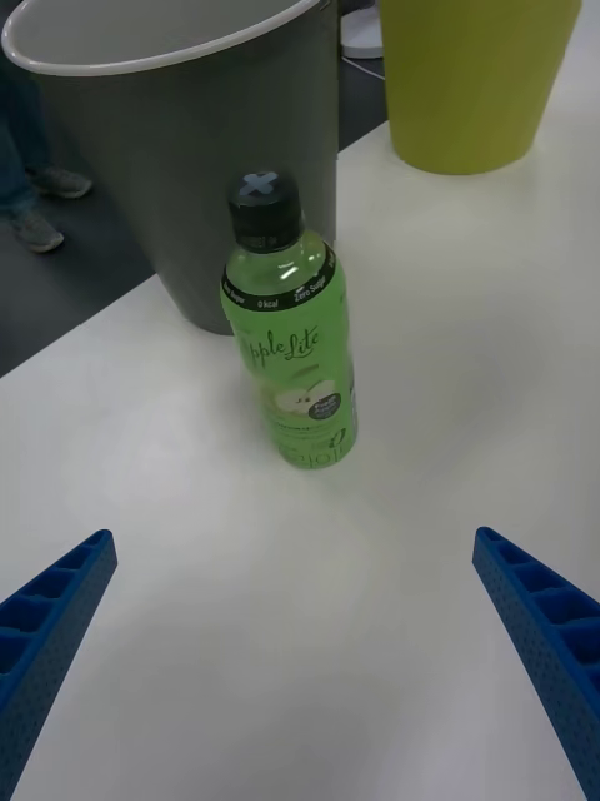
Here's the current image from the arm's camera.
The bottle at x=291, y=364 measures 6 cm across.
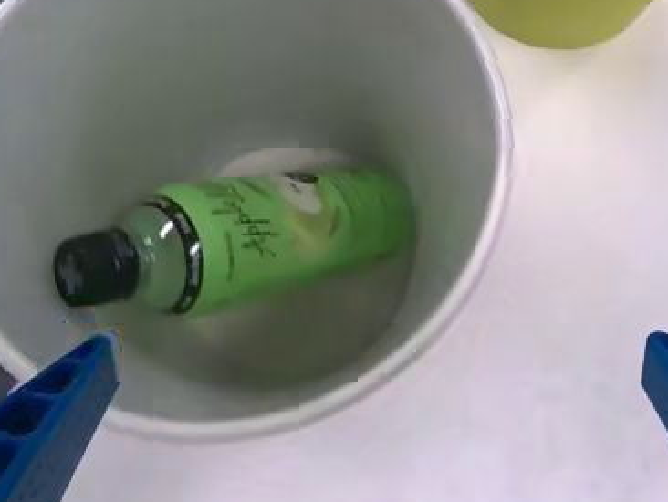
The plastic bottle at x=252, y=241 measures 7 cm across.
